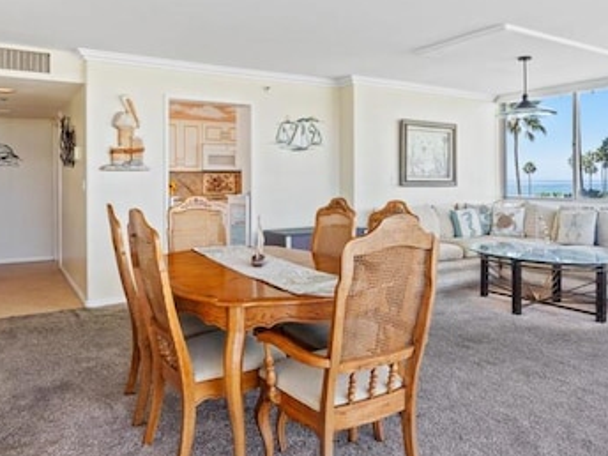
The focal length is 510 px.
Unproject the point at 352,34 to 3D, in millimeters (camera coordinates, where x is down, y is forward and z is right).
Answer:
(-1683, 4258, 424)

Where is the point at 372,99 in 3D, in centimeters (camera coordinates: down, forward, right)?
(-162, 623, 86)

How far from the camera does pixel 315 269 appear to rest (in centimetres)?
281

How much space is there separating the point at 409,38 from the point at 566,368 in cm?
289

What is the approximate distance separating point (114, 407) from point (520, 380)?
2.33 meters

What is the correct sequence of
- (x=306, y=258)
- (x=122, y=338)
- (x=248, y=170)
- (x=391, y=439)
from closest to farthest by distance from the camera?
(x=391, y=439) < (x=306, y=258) < (x=122, y=338) < (x=248, y=170)

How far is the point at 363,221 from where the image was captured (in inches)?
249

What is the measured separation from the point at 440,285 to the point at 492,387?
2690 millimetres

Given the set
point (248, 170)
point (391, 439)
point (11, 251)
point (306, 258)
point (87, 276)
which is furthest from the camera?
point (11, 251)

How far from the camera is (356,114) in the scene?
6.10 meters

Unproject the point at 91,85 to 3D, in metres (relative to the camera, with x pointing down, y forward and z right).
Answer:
(-1.36, 4.75, -2.00)

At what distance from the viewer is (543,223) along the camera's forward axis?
6.18 meters

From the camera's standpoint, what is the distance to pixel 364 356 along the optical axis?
1.85 m

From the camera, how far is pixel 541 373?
10.6 feet

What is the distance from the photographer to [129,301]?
2.65 metres

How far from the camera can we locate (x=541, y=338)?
393 cm

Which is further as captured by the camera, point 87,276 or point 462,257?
point 462,257

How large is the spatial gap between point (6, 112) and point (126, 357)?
513 cm

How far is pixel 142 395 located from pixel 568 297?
171 inches

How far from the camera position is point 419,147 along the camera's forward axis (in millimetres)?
6681

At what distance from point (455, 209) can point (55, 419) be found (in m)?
5.11

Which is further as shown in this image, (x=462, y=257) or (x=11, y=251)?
(x=11, y=251)

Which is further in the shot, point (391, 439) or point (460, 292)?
point (460, 292)
